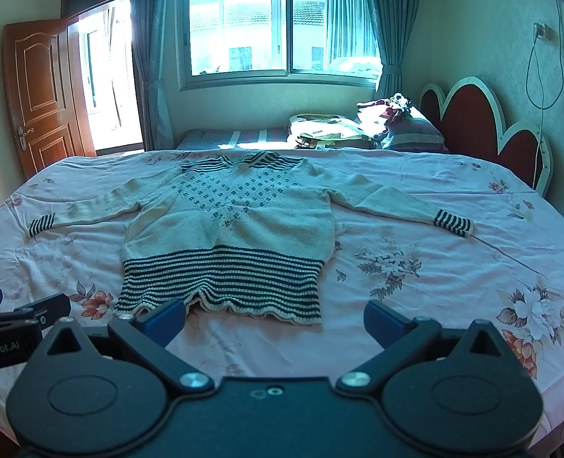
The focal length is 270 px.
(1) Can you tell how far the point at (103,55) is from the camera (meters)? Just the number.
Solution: 2.822
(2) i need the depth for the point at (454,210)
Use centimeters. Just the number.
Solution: 54.4
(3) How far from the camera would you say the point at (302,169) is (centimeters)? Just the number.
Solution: 67.8
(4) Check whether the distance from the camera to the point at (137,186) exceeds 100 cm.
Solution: No
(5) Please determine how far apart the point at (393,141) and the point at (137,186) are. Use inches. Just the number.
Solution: 55.1
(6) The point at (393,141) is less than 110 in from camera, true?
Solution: Yes
